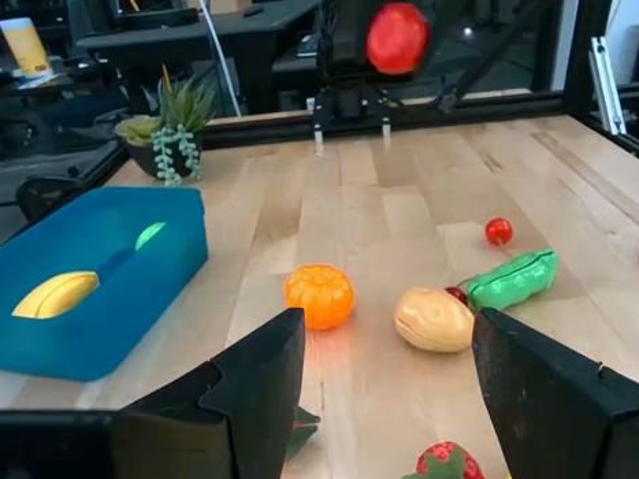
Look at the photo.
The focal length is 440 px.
Input: Would packing the banana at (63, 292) away shrink the tally of items right of the gripper in the camera's view?
Output: No
Input: If someone crossed the banana over to the gripper's opposite side, would it move left or right as seen by the camera?
Output: Right
